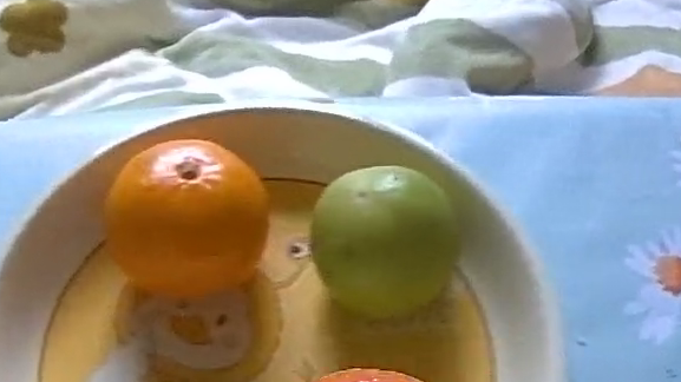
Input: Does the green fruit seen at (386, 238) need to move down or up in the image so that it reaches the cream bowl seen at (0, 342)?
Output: down
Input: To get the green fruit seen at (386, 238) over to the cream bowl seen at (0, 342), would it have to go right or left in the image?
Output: left
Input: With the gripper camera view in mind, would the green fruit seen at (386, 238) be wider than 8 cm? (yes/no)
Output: no
